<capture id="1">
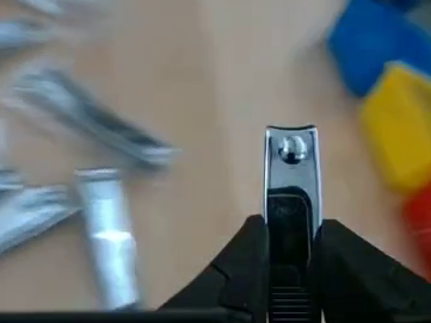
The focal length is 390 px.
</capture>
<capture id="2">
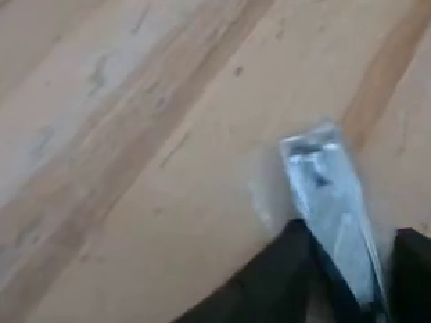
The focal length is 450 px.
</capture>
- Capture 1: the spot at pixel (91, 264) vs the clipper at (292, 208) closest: the clipper at (292, 208)
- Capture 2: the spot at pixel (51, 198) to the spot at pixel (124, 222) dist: 1.5 cm
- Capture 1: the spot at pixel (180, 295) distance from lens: 6.5 cm
